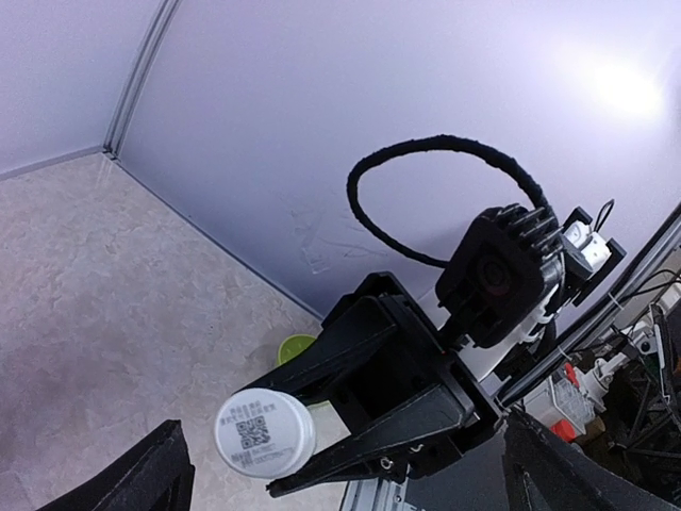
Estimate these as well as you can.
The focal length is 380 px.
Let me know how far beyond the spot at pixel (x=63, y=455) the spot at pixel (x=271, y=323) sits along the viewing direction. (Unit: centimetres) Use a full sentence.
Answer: The depth offset of the spot at pixel (x=271, y=323) relative to the spot at pixel (x=63, y=455) is 33.1 cm.
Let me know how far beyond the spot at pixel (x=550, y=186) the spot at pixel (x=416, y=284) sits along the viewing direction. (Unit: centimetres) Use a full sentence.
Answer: The depth offset of the spot at pixel (x=416, y=284) relative to the spot at pixel (x=550, y=186) is 12.7 cm.
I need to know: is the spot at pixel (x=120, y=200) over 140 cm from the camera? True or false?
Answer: False
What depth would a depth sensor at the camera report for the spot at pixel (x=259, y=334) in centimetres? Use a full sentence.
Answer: The picture puts the spot at pixel (x=259, y=334) at a depth of 55.4 cm.
